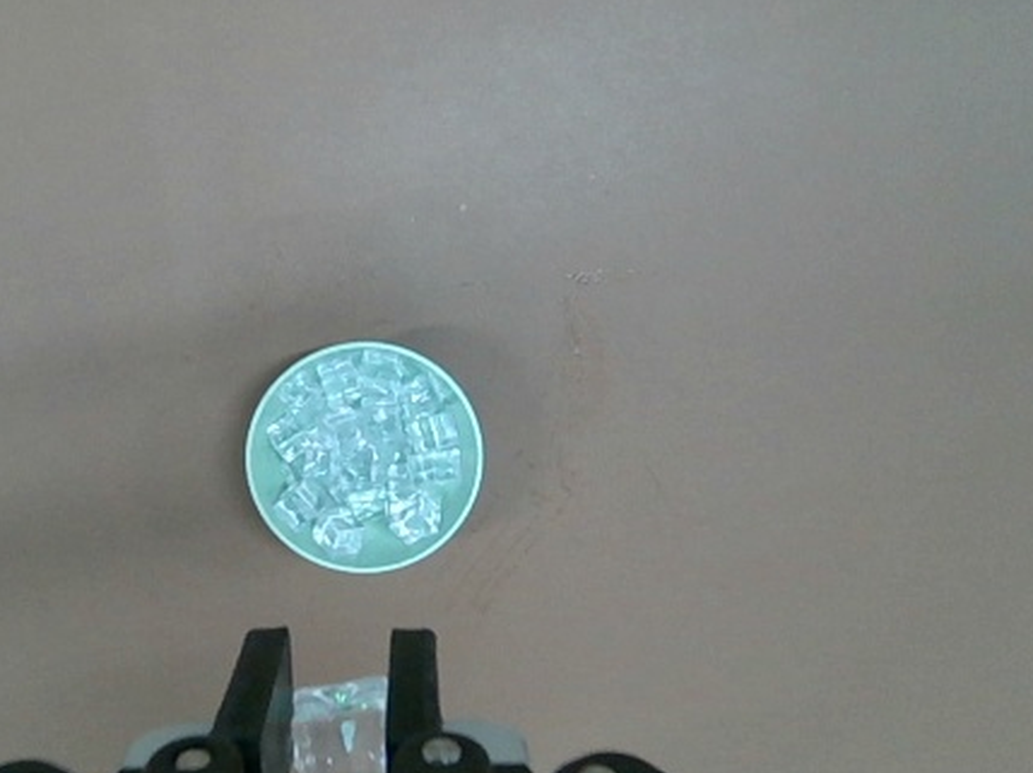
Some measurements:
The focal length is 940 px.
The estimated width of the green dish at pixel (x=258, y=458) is 135 mm.
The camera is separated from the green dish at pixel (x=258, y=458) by 533 mm.
